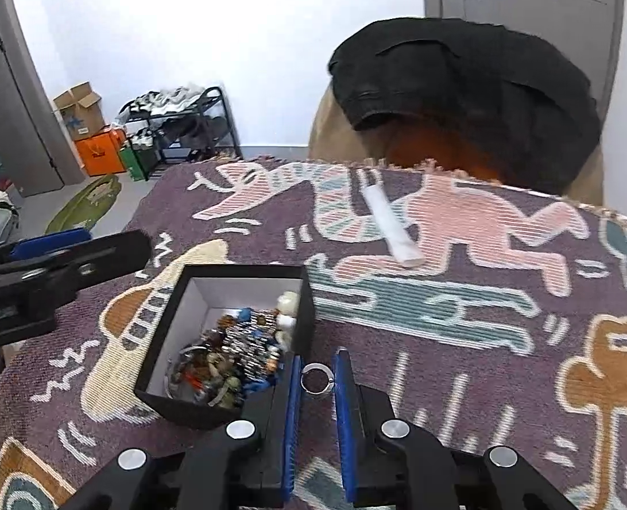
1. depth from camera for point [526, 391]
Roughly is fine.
221mm
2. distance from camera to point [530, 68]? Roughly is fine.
434mm
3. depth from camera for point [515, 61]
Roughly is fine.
444mm
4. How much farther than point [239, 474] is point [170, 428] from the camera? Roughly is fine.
176mm
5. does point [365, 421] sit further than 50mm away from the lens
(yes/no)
yes
